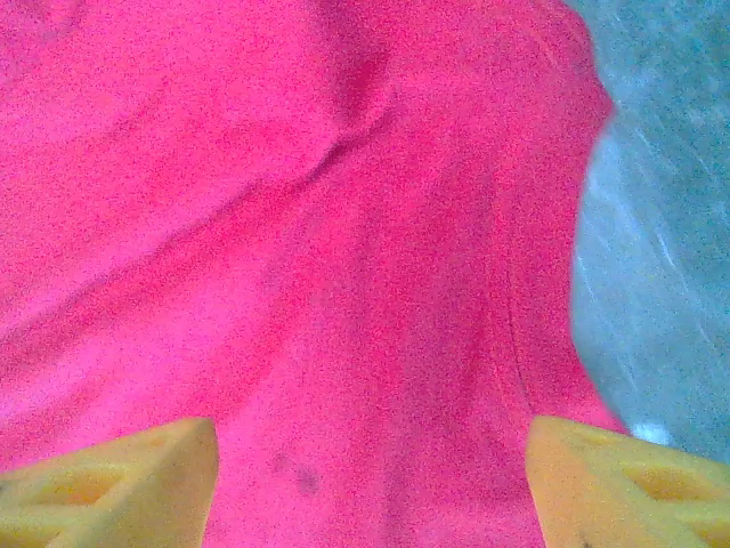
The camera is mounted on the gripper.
How far into the scene is pixel (210, 465), counting from the camera, in centimetres? roughly 9.0 centimeters
Along the viewing direction, how far away is pixel (607, 525), in centimetres? roughly 6.4 centimeters
Pixel (181, 499) and pixel (651, 172): how much farther off is the second one, in centimetres? roughly 5.7 centimeters
